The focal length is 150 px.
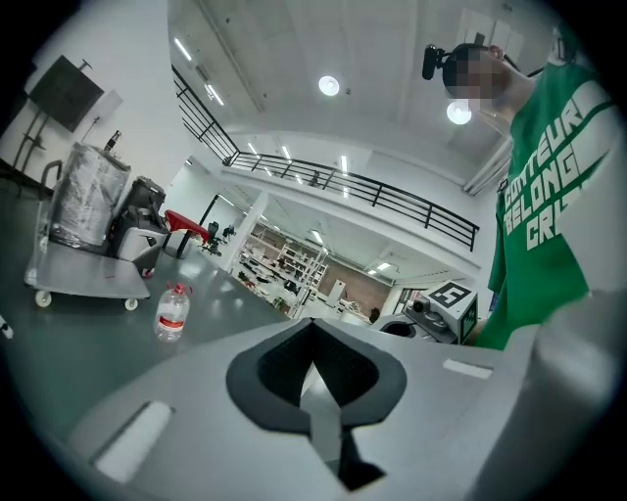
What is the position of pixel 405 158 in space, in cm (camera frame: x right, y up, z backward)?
(256.3, 258.6, -329.9)

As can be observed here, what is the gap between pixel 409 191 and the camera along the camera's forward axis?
3390 millimetres

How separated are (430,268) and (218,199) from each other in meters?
8.80

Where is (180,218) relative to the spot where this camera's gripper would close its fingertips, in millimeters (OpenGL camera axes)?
(-2429, 673, -2101)

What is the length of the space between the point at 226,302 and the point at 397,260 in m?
4.90

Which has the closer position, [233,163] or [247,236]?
[247,236]

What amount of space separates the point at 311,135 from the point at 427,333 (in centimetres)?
550.7

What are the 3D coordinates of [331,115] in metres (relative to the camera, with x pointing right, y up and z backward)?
(0.614, 4.175, -3.605)

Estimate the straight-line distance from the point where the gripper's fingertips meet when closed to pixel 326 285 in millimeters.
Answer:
7894

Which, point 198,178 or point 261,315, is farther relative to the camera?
point 198,178

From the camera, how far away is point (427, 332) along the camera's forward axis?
0.582ft

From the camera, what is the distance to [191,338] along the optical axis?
3.600 feet

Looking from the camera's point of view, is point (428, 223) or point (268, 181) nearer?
point (428, 223)

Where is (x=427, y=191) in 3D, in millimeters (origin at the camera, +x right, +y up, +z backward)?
(3134, 1646, -3273)

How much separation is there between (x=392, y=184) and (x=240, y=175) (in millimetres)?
4485

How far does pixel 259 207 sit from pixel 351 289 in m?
5.96

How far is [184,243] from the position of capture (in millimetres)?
2523

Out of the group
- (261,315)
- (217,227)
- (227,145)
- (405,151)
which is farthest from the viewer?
(217,227)

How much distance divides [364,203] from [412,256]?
6.783ft

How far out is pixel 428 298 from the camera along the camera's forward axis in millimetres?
212

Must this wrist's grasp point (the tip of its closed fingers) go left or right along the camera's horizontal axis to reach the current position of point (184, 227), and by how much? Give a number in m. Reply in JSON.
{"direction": "left", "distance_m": 2.295}

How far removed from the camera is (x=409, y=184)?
11.160 feet

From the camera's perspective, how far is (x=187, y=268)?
2.40 meters

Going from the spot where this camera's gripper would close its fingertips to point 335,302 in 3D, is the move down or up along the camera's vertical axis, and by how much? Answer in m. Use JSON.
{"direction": "down", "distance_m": 2.610}

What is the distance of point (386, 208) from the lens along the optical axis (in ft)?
10.80

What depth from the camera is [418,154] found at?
3.08m

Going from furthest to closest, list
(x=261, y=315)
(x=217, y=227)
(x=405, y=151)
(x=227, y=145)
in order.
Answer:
(x=217, y=227), (x=227, y=145), (x=405, y=151), (x=261, y=315)
